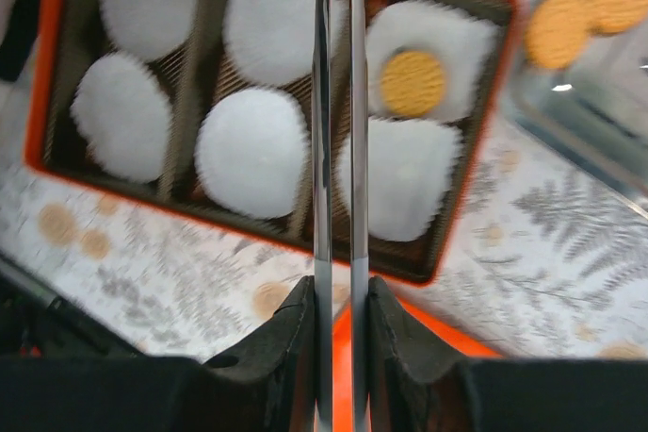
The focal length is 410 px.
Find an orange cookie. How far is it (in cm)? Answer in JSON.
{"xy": [557, 35], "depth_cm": 28.2}
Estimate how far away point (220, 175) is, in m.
0.331
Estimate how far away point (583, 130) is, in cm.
30.7
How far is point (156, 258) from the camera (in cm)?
36.5
